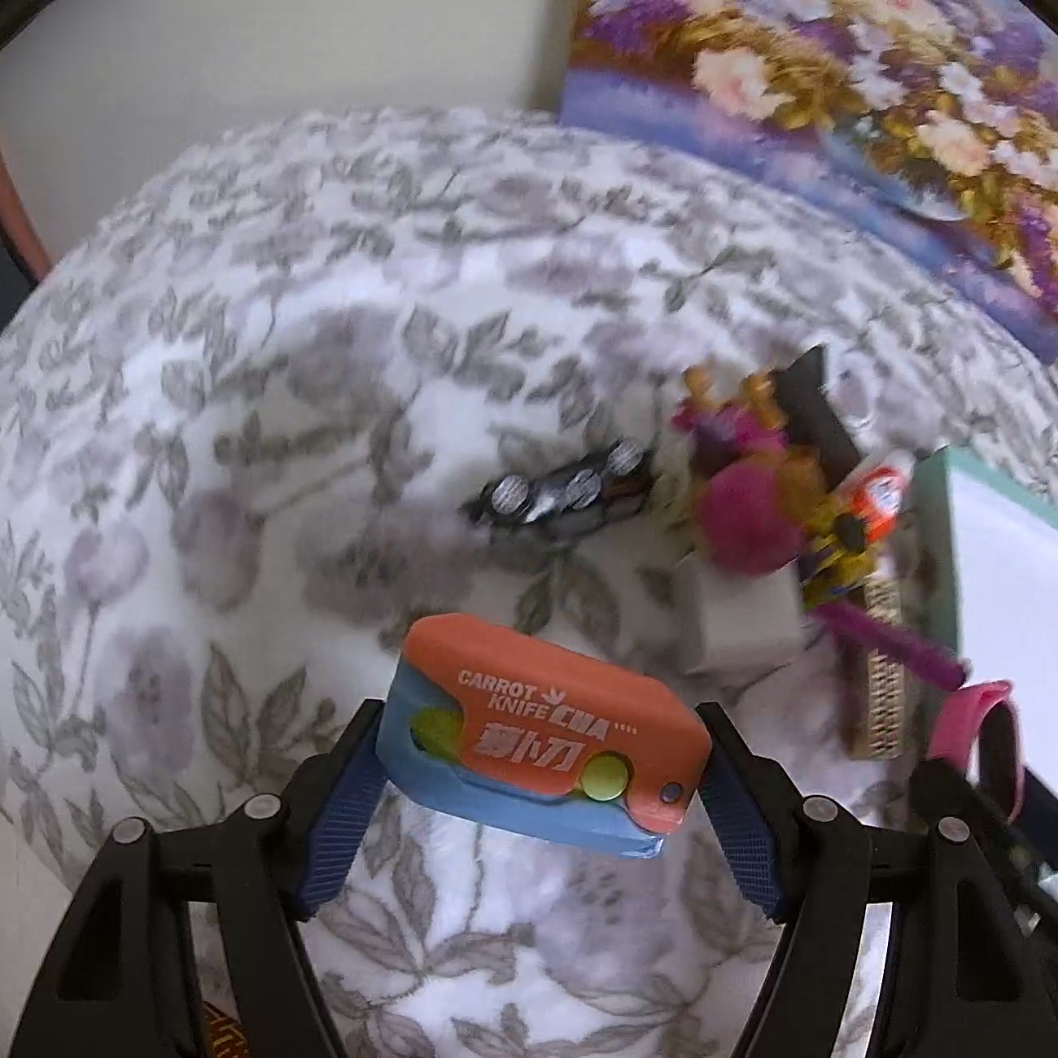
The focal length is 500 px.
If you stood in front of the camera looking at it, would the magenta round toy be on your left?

yes

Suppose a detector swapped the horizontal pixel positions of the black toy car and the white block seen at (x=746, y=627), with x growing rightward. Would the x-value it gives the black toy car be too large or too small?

too large

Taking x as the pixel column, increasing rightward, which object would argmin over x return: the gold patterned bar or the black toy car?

the black toy car

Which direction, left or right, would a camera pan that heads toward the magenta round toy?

right

